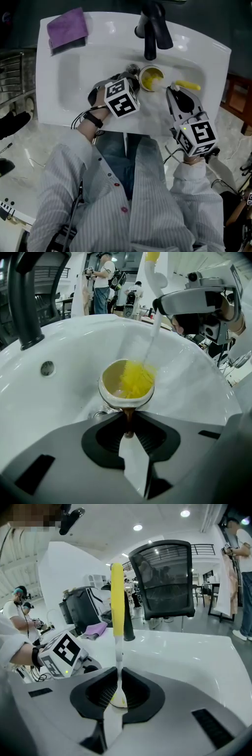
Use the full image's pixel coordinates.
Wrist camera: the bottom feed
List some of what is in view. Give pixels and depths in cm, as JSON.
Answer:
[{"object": "black office chair", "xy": [163, 583], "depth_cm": 53.1}]

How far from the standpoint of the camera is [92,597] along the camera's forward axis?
4.086ft

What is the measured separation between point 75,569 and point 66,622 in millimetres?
1830

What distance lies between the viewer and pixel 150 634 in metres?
0.269

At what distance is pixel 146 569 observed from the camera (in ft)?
1.624

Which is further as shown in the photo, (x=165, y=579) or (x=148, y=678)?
(x=165, y=579)

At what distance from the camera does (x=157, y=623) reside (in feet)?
4.729

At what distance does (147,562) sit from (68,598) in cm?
135.4

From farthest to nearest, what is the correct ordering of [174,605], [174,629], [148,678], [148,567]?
[174,629] → [174,605] → [148,567] → [148,678]

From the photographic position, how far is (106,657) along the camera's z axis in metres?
0.253

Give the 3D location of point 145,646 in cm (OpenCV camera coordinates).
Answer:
(6.3, 5.3, 23.3)

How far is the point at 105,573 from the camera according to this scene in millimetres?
2795

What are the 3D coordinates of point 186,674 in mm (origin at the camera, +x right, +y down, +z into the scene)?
(129, 93, 122)

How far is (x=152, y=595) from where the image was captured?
625 millimetres

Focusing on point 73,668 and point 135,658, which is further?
point 135,658

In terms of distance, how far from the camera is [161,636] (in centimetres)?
24.2

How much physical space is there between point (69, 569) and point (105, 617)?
2.854 meters

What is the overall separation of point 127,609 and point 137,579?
509mm
